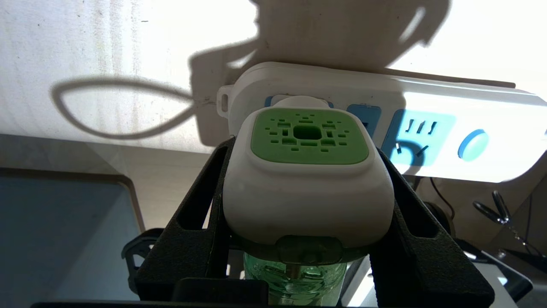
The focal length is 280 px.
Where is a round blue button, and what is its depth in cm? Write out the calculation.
Position in the image: (473, 144)
Edge pixels: (462, 159), (484, 131)
Span in the image = √((484 − 462)² + (159 − 131)²) = 36 px
True span ≈ 1.9 cm
Distance from the camera = focal length × true span / span in the image = 280 × 1.9 / 36 = 14.8 cm
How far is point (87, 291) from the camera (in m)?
1.00
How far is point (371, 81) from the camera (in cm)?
14.9
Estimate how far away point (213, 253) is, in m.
0.07
